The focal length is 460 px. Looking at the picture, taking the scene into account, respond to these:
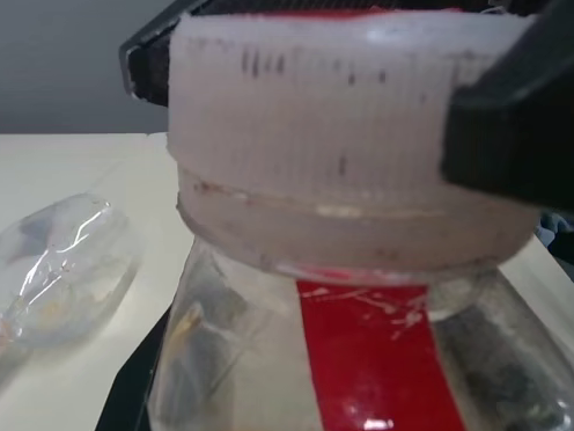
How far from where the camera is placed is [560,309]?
0.950ft

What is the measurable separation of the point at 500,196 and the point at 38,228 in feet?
0.93

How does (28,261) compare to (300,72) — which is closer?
(300,72)

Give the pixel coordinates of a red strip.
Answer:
(384, 397)

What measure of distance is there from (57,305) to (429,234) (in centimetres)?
25.0

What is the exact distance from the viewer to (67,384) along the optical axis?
240 mm

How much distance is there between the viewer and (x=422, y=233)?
6.3cm

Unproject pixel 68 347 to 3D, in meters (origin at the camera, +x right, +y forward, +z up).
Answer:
(-0.129, 0.267, -0.078)

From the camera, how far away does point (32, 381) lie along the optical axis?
243 millimetres

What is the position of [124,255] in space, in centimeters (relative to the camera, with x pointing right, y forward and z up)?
(-12.1, 34.0, -3.0)

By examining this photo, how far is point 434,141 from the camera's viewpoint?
0.185 ft

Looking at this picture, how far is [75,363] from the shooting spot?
0.25 m

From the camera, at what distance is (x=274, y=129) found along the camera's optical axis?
0.200ft

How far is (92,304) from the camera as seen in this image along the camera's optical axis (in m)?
0.28

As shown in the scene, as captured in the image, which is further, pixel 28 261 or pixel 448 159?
pixel 28 261

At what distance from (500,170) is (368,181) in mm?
18

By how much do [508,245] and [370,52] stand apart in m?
0.04

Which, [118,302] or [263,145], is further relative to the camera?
[118,302]
